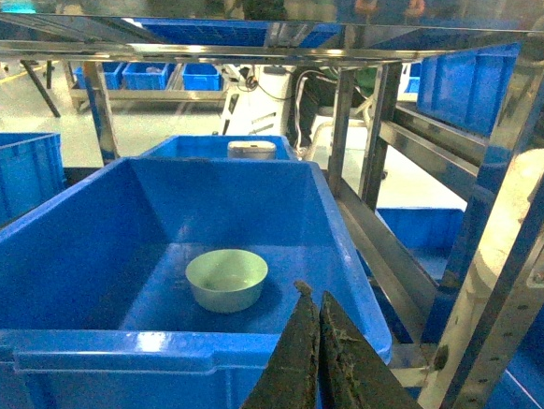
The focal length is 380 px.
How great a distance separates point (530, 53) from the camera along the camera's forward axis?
295 millimetres

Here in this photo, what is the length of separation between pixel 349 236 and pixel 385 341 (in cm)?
16.1

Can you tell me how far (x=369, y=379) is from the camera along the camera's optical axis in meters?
0.07

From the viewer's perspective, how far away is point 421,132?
84.7 cm

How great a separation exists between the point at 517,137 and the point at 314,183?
11.95 inches

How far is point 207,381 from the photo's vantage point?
242mm

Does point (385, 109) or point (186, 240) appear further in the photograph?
point (385, 109)

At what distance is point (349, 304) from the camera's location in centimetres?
30.5

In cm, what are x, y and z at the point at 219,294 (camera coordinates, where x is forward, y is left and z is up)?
(49.9, 7.0, -12.1)

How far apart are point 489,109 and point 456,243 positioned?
0.50m

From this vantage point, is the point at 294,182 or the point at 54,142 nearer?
the point at 294,182

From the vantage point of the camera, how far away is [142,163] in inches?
26.61

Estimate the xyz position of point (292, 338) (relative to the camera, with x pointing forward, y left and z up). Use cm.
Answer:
(7.7, -0.4, -2.8)

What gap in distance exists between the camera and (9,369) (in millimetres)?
238

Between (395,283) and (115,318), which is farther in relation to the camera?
(395,283)

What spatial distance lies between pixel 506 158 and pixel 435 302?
8.15 inches

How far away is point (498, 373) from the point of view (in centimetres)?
51.7

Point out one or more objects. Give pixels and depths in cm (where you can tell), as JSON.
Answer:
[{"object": "large blue crate", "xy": [162, 359]}, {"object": "green bowl", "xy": [226, 279], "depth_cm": 59.9}]
